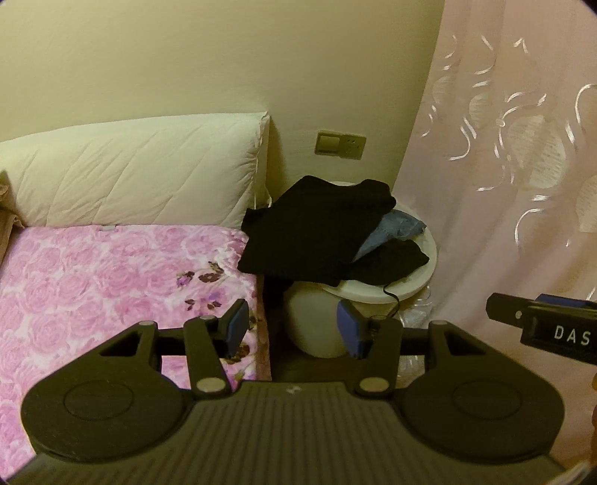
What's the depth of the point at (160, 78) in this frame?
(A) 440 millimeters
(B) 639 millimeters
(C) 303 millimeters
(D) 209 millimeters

B

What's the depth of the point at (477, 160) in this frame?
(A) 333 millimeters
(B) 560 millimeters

B

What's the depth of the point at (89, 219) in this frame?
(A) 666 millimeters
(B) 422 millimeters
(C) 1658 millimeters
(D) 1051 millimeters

A

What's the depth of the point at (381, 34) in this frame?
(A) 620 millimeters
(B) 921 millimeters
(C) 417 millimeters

A

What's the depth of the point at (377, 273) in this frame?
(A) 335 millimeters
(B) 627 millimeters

B

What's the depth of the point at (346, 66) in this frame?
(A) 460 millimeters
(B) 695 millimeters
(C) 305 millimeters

B

